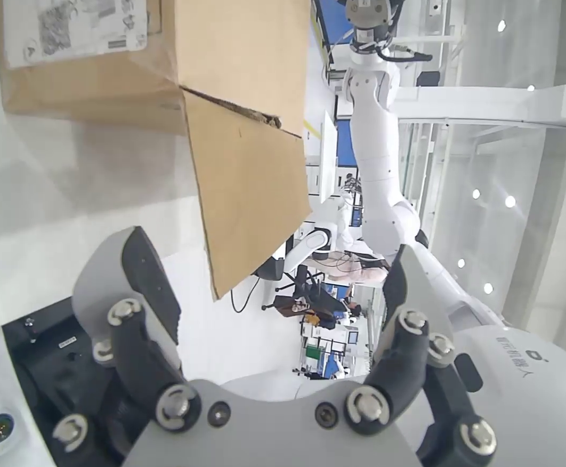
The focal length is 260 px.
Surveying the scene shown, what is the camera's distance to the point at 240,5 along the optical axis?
16.9 cm

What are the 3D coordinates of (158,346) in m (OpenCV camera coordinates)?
(-0.038, 0.035, 0.075)

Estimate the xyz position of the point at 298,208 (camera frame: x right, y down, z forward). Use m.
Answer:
(0.022, -0.034, 0.354)

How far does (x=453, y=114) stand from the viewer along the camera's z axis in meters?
4.939

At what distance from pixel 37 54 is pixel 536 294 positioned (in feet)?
21.411

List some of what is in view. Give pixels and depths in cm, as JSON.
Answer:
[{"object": "grey marking", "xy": [532, 356], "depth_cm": 30.6}]

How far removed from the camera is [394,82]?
0.473 m

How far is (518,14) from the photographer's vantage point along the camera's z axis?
4.033 meters

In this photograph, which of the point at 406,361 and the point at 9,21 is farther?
the point at 9,21

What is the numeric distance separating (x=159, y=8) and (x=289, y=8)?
217mm

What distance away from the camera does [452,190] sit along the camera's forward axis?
6.089 metres

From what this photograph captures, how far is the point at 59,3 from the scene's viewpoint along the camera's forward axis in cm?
12.8

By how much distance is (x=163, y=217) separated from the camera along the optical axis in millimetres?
352

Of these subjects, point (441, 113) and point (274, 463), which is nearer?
point (274, 463)

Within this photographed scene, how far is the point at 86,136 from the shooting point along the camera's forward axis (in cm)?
23.5

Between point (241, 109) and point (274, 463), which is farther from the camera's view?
point (241, 109)

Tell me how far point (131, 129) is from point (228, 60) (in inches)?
7.22

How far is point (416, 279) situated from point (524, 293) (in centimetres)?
657.2
